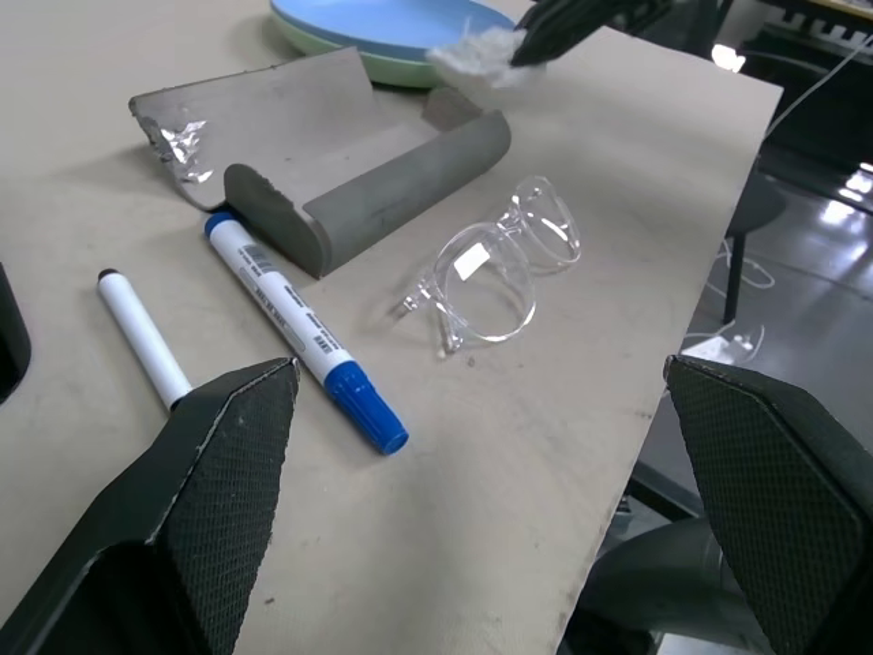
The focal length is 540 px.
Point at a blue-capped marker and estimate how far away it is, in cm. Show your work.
Pixel: (314, 341)
Endpoints: (290, 344), (320, 320)
Size in pixels = sqrt((320 - 290)^2 + (344 - 320)^2) = 38 px
True size: about 1.1 cm
Distance = focal length * true size / size in pixels = 540 * 1.1 / 38 = 15.6 cm
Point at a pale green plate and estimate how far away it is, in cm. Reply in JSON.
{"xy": [383, 68], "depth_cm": 28.5}
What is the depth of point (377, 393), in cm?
14.0
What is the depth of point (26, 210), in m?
0.176
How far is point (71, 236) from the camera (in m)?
0.171
